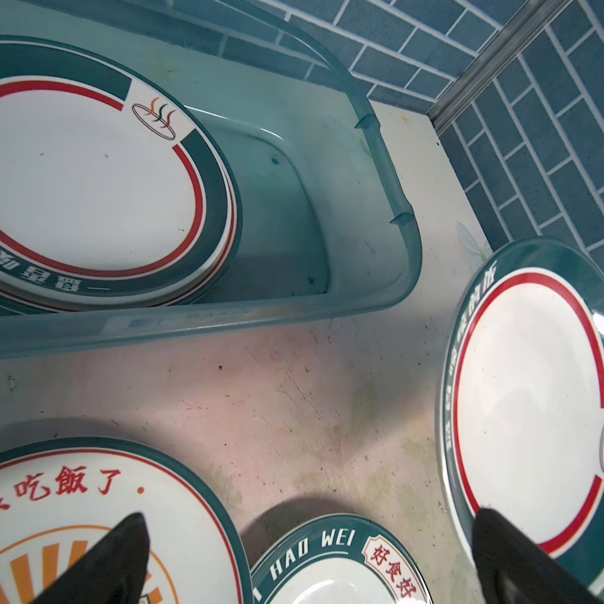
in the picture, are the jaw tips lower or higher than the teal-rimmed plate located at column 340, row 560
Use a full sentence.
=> The jaw tips are higher in the picture.
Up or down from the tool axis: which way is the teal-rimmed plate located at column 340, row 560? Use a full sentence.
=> To aim directly at the teal-rimmed plate located at column 340, row 560, the end effector must shift, in its own frame, down.
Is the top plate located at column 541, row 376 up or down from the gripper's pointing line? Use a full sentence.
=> For pointing at the top plate located at column 541, row 376, the required vertical shift in the gripper frame is down.
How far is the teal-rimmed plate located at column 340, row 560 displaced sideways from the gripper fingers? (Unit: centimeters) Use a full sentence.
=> The horizontal offset in the image from the tool tip to the teal-rimmed plate located at column 340, row 560 is 2.1 cm to the right.
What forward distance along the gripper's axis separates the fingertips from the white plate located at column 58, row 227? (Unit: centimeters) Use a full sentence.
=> Counting only the direction the gripper points, the white plate located at column 58, row 227 is ahead of the jaw tips by 15.0 cm.
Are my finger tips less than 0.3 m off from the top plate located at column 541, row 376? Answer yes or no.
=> yes
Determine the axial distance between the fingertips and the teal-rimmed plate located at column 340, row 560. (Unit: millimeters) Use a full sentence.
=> Depth-wise, along the approach, the teal-rimmed plate located at column 340, row 560 lies in front of the fingers by 84 mm.
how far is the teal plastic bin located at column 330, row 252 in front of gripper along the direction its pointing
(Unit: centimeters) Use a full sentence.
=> To be level with the teal plastic bin located at column 330, row 252, the gripper must still advance 27.7 cm.
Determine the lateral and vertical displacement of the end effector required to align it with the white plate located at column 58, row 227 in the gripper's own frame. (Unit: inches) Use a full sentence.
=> Aligning the claw with the white plate located at column 58, row 227 in the gripper's own frame takes 6.2 in to the left and 1.7 in up.
